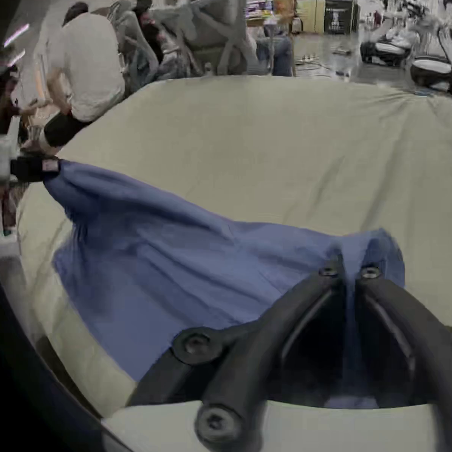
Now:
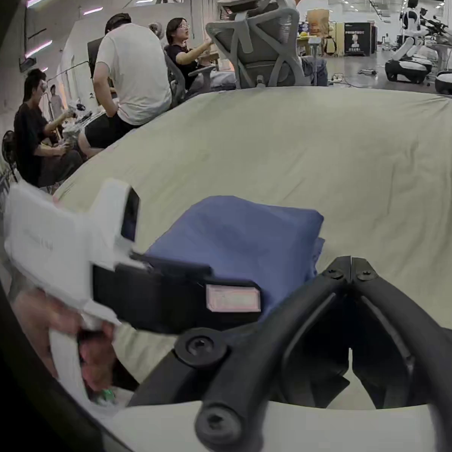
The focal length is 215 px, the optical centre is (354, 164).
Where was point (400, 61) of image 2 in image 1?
[376, 43]
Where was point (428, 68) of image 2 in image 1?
[407, 51]
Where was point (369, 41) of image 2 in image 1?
[350, 20]
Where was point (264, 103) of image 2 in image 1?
[200, 99]
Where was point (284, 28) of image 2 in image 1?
[231, 11]
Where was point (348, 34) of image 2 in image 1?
[328, 11]
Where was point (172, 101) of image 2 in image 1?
[124, 92]
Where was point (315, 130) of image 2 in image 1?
[229, 142]
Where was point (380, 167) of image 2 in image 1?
[276, 208]
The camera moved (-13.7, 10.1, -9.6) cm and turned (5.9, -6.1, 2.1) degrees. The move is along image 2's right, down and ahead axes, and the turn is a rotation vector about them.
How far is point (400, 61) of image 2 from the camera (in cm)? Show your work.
Same point in image 1: (376, 43)
Lens distortion: too large to triangulate
Depth by eye ≈ 330.1 cm
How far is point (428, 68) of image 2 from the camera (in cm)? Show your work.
Same point in image 1: (407, 51)
Lens distortion: too large to triangulate
Depth by eye ≈ 335.3 cm
